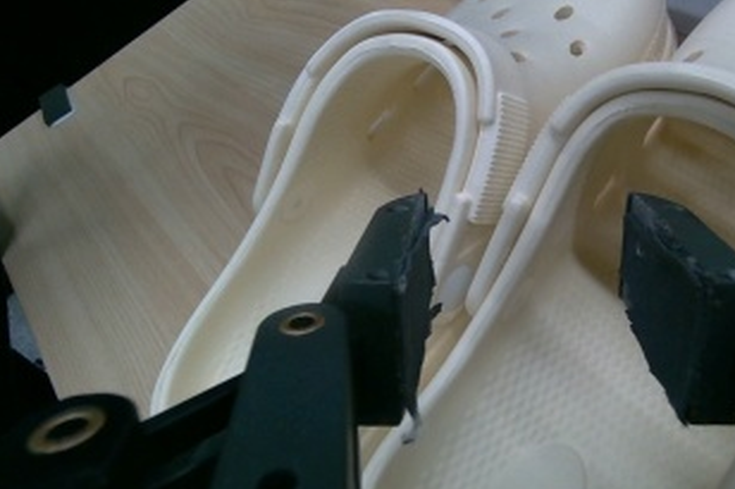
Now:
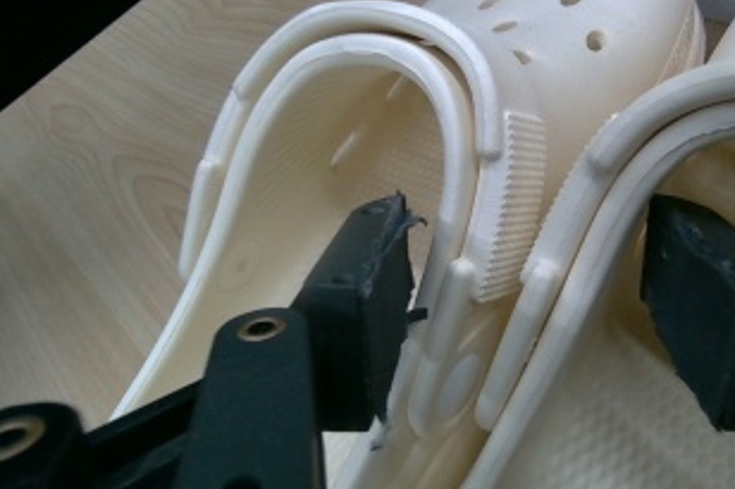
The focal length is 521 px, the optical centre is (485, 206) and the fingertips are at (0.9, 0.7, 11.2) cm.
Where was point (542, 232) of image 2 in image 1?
[518, 175]
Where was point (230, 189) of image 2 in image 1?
[296, 142]
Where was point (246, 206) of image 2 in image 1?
[307, 157]
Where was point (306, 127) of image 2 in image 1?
[353, 101]
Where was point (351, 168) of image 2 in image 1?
[383, 138]
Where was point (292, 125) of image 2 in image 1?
[344, 98]
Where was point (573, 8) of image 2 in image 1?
[564, 22]
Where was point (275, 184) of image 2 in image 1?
[328, 143]
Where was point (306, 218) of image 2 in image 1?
[346, 173]
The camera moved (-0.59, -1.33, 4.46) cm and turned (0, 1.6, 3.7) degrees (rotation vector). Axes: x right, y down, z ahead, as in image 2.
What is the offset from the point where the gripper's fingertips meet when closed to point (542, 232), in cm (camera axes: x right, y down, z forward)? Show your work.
Same point in image 1: (518, 175)
Lens distortion: small
Without the rotation = (518, 175) rotated by (0, -1.6, -3.7) degrees = (501, 173)
Disparity in y = 173 - 232 = -59 px
Pixels from centre = 173 - 206 = -33 px
Depth = (focal length * move down - pixels from centre * move ahead) / disparity = (521 * (-1.33) - (-33) * 4.46) / (-59) = (-692.93 - (-147.18)) / (-59) = -545.75 / (-59) = 9.2 cm
Right of the camera = (x - centre x) * depth / focal length = (542 - 485) * 9.2 / 521 = 1.0 cm
Down from the camera = (y - centre y) * depth / focal length = (232 - 206) * 9.2 / 521 = 0.5 cm
From the fingertips = (right, down, depth) - fingertips = (1.0, 0.5, 9.2) - (0.9, 0.7, 11.2) = (0.1, -0.2, -2.0) cm
Is that point where the fingertips would close? yes
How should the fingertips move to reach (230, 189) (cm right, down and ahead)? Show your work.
Same point in image 1: (296, 142)
Lens distortion: small
Without the rotation = (296, 142) rotated by (0, -1.6, -3.7) degrees = (276, 154)
Disparity in x = 276 - 230 = 46 px
Pixels from centre = 276 - 485 = -209 px
Depth = (focal length * move right - pixels from centre * move ahead) / disparity = (521 * (-0.59) - (-209) * 4.46) / 46 = (-307.39 - (-932.14)) / 46 = 624.75 / 46 = 13.6 cm
Right of the camera = (x - centre x) * depth / focal length = (230 - 485) * 13.6 / 521 = -6.7 cm
Down from the camera = (y - centre y) * depth / focal length = (189 - 206) * 13.6 / 521 = -0.4 cm
From the fingertips = (right, down, depth) - fingertips = (-6.7, -0.4, 13.6) - (0.9, 0.7, 11.2) = (-7.6, -1.1, 2.4) cm
Is that point where the fingertips would close? no
